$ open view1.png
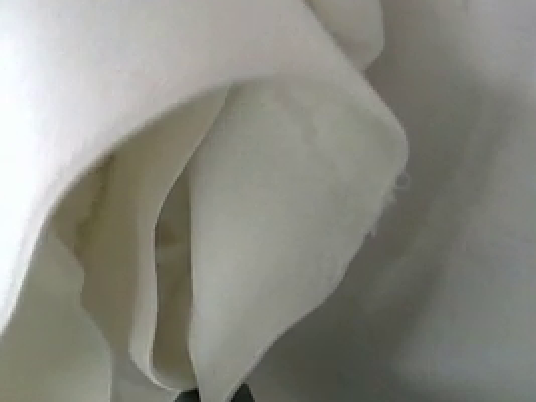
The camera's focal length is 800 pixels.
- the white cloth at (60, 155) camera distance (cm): 9.4
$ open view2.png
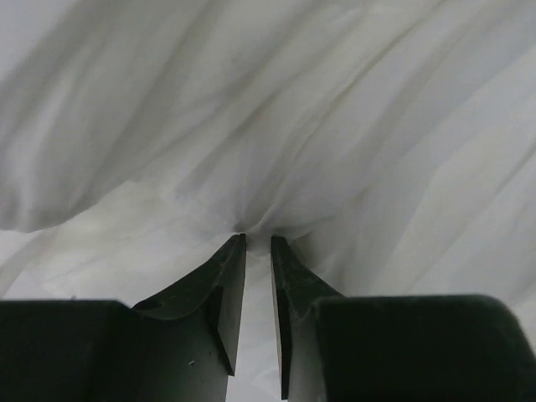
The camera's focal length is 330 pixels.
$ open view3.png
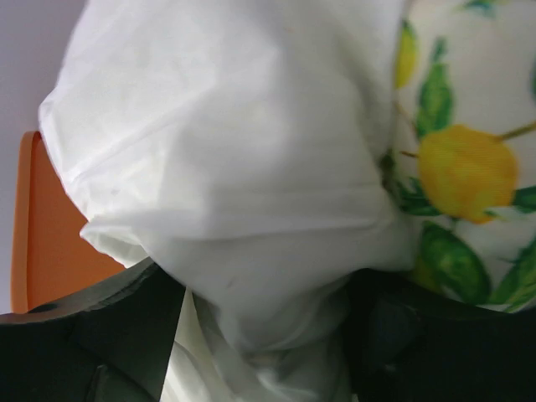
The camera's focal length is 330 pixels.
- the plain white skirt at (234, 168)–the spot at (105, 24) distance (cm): 6.7
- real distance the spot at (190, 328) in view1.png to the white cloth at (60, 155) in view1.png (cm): 3.7
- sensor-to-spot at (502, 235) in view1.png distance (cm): 9.4
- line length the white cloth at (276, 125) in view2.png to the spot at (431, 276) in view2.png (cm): 10.1
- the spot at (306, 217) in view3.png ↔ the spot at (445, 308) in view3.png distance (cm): 3.7
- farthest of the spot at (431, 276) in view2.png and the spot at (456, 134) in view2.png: spot at (431, 276) in view2.png
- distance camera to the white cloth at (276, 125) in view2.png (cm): 12.1
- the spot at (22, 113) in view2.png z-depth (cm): 12.6
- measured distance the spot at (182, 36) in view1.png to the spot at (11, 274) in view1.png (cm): 4.0
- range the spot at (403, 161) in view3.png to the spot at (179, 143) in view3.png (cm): 6.0
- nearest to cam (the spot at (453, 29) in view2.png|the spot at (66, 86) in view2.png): spot at (453, 29) in view2.png
